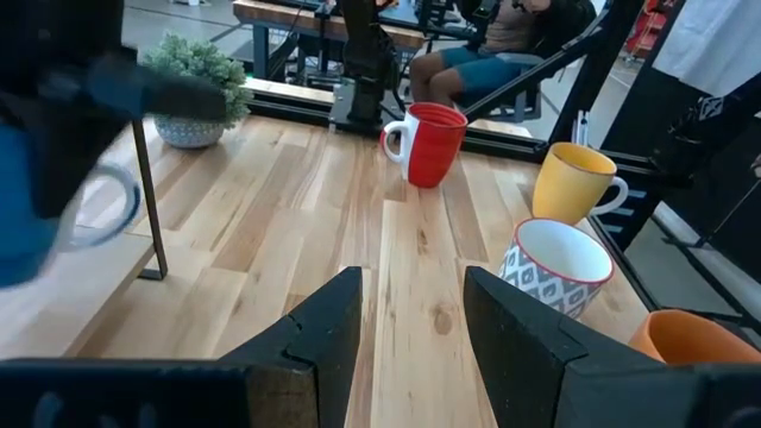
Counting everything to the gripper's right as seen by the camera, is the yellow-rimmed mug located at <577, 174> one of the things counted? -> yes
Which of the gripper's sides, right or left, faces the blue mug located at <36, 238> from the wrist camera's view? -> left
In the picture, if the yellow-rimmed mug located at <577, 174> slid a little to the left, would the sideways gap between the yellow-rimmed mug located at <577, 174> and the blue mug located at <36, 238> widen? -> no
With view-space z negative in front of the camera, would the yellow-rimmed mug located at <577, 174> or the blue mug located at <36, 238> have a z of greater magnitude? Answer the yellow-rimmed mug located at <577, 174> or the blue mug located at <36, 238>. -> the yellow-rimmed mug
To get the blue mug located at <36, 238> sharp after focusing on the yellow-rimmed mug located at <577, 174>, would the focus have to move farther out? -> no
